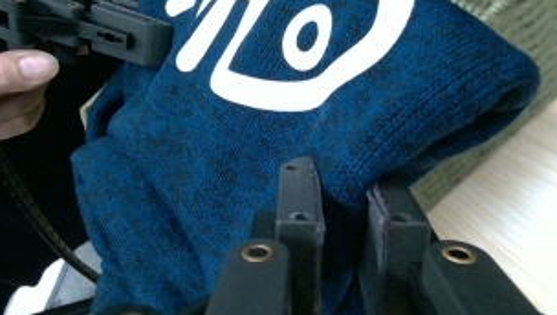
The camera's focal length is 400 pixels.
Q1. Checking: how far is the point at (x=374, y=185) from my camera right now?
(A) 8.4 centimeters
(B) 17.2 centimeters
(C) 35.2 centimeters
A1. (A) 8.4 centimeters

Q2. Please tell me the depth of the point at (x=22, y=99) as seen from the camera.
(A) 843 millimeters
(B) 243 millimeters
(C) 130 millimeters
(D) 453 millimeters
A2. (B) 243 millimeters

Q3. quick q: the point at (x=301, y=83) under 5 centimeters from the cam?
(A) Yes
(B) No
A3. (B) No

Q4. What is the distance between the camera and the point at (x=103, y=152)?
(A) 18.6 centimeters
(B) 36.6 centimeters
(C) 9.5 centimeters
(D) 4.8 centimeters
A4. (A) 18.6 centimeters

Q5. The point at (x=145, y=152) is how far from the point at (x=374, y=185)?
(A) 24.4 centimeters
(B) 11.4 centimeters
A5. (B) 11.4 centimeters

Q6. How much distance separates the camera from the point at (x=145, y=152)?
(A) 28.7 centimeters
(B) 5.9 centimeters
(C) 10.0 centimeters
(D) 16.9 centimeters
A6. (D) 16.9 centimeters

